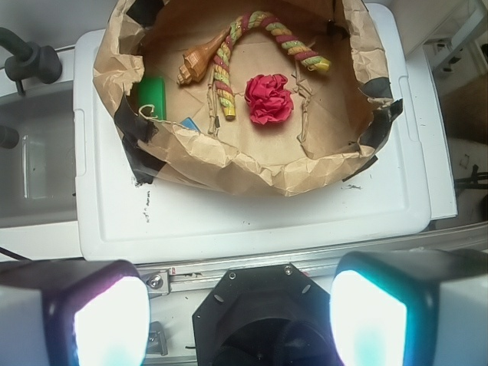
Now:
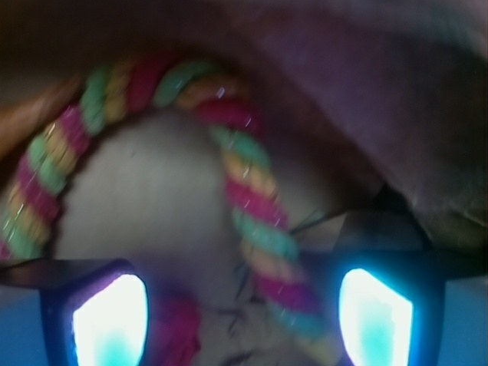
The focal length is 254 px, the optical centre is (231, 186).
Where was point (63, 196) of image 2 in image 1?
[229, 65]
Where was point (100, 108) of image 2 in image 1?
[235, 33]
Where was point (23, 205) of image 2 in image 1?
[221, 68]
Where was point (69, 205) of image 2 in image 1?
[231, 67]
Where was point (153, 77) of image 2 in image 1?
[247, 19]
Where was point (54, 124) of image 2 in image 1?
[223, 43]
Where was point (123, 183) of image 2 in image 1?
[246, 58]
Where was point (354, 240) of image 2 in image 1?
[325, 43]
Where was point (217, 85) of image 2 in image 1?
[264, 15]
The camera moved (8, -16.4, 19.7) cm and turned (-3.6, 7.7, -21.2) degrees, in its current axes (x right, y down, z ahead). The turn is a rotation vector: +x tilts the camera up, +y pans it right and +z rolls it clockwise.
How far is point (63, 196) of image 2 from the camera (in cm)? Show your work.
In image 1: (229, 65)
Lens distortion: too large to triangulate
Depth ≈ 9.8 cm
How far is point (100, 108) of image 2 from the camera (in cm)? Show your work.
In image 1: (235, 33)
Lens distortion: small
Without the rotation = (235, 33) rotated by (3.6, -7.7, 21.2) degrees = (261, 18)
Disparity in x = 261 - 100 = 161 px
Pixels from centre = 261 - 231 = 30 px
Depth = (focal length × move right - pixels from centre × move ahead) / disparity = (254 × 8 - 30 × 19.7) / 161 = (2032 - 591) / 161 = 1441 / 161 = 9.0 cm
